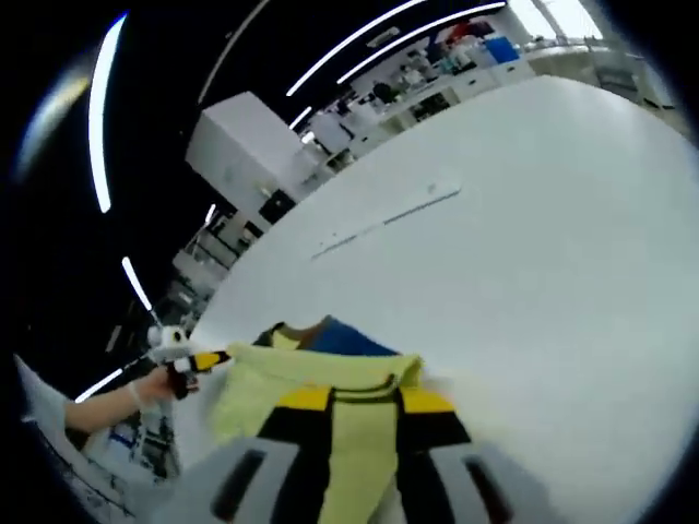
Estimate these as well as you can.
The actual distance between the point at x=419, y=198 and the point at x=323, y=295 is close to 19.0 cm.
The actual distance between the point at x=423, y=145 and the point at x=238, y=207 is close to 315.6 cm.
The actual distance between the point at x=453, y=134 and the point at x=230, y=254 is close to 661.8 cm.
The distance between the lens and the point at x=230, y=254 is 572.4 cm.
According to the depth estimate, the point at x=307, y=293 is 34.8 cm from the camera.
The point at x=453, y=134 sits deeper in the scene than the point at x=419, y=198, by 8.7 cm.
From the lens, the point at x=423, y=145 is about 45.6 cm away.
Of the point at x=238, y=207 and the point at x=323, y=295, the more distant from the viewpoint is the point at x=238, y=207.
